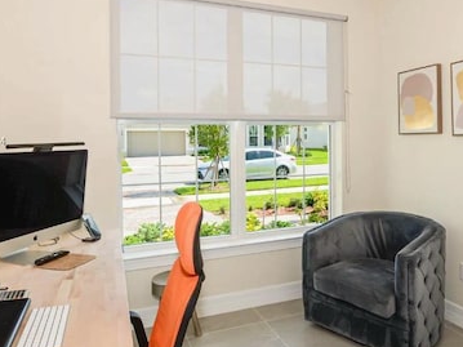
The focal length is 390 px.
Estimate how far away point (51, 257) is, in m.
1.91
